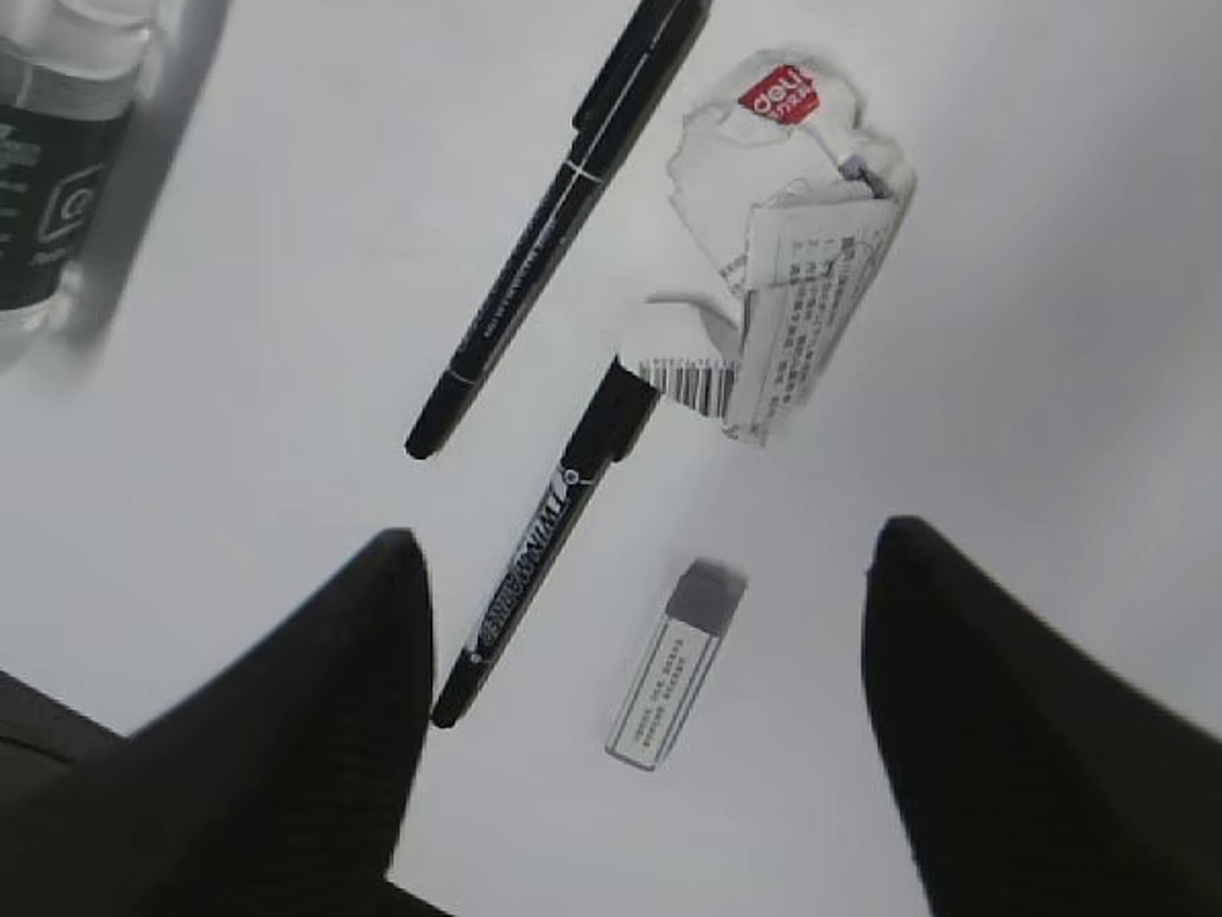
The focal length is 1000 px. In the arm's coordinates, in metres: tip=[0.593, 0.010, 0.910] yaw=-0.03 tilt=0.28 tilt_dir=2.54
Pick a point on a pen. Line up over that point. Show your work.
Pen: at (663, 29)
Going straight down, the gripper lands at: (750, 379)
Error right in the picture: about -0.025 m
Error up in the picture: about 0.073 m
Picture right, in the arm's axes = (cos(yaw), sin(yaw)) = (cos(-0.03), sin(-0.03)) = (1.000, -0.030)
Picture up, in the arm's axes = (-sin(yaw), cos(yaw)) = (0.030, 1.000)
Move = error right * picture right + error up * picture up = -0.025 * (1.000, -0.030) + 0.073 * (0.030, 1.000) = (-0.023, 0.074) m
Target = tip + move = (0.593, 0.010) + (-0.023, 0.074) = (0.570, 0.084) m
Length of the move = sqrt((-0.023)^2 + 0.074^2) = 0.077 m
Already lined up (within 0.02 m)? 0.077 >= 0.02, so no
